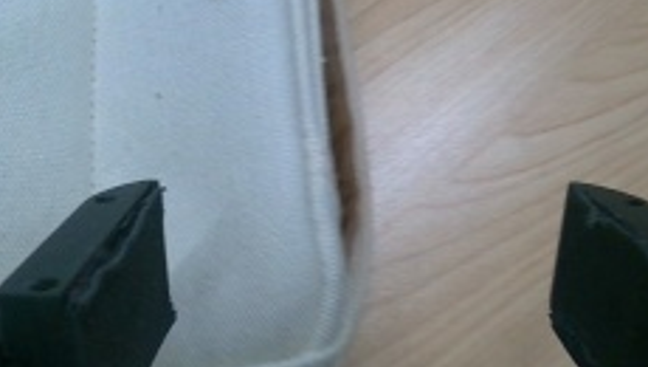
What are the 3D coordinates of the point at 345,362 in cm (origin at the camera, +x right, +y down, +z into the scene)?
(0.5, 4.4, 14.9)

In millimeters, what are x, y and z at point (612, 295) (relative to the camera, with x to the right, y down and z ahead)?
(42, 16, 89)

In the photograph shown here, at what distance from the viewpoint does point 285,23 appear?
0.185m

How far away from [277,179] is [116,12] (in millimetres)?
70

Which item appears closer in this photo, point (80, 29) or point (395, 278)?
point (395, 278)

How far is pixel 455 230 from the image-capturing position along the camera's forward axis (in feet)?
0.542

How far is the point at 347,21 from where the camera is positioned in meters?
0.189

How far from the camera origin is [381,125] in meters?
0.176

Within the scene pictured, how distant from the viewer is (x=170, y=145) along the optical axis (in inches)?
6.61

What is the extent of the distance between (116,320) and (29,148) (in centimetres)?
10.0

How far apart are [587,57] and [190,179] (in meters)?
0.126

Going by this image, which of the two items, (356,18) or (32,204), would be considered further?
(356,18)

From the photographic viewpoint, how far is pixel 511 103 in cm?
18.3

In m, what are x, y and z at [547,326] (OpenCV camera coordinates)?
(0.059, 0.037, 0.157)

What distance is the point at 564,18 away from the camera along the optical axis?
19.7cm

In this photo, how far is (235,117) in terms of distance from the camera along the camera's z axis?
0.566ft

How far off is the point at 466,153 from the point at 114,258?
0.116m

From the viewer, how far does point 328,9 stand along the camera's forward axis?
7.42 inches

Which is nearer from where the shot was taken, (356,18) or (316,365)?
(316,365)

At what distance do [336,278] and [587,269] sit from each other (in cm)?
7.3

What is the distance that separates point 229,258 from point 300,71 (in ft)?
0.192
